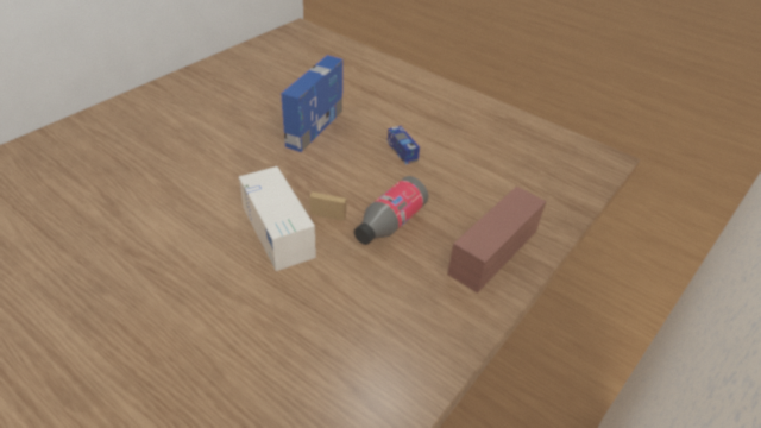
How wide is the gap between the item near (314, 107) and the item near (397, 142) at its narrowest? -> 11.9 centimeters
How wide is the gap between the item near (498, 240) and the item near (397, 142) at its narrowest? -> 19.1 centimeters
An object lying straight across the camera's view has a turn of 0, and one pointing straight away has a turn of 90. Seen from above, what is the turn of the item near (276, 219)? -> 62°
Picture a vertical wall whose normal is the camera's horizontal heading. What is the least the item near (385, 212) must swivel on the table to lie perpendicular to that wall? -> 35°
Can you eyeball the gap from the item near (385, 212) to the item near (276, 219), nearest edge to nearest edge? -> 6.0 centimeters
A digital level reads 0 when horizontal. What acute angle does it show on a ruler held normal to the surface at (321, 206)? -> 0°
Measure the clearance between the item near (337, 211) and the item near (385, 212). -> 3.2 centimeters
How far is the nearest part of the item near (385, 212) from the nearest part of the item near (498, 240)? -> 9.7 centimeters
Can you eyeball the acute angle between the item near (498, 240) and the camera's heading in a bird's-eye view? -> 38°
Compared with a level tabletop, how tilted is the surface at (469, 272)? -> 90°
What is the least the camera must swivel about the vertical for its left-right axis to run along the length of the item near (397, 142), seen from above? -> 64°
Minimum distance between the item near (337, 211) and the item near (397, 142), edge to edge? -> 16.7 centimeters
